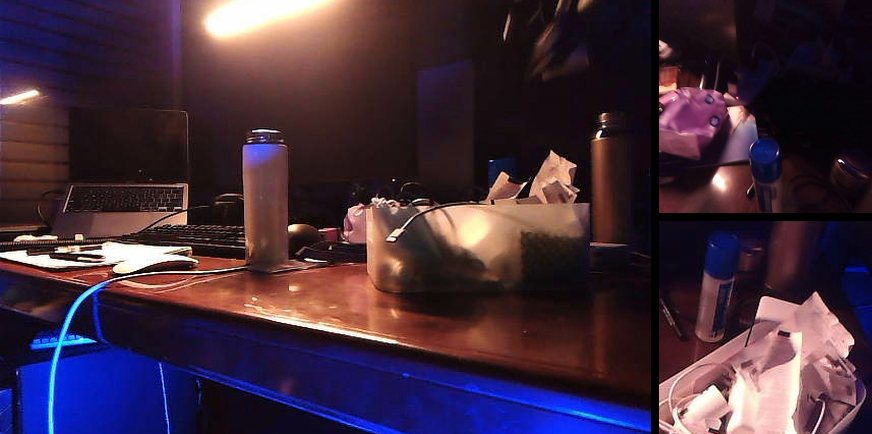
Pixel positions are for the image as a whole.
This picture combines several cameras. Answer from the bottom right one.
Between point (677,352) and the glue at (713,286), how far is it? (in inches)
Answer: 4.1 inches
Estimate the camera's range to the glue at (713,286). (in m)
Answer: 0.564 meters
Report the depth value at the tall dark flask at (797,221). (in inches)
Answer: 25.9 inches
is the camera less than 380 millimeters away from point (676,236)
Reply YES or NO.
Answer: NO
